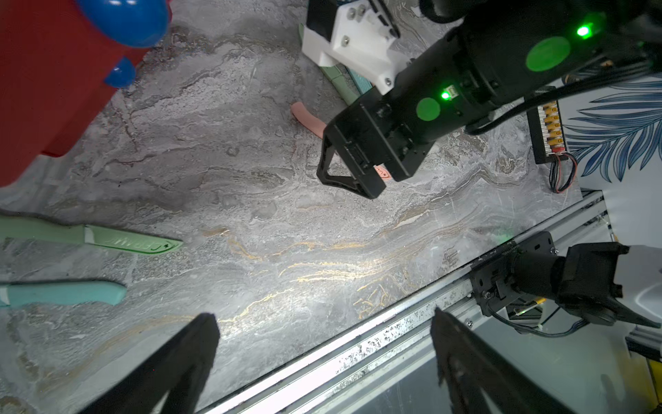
> If the hand keeps moving straight where it points, how far until the fingertips are level with the green knife @ column 70, row 233? Round it. Tell me briefly.
Approx. 12 cm.
> Looking at the gripper, is the green knife @ column 70, row 233 off to its left or its right? Tell me briefly.
That's left.
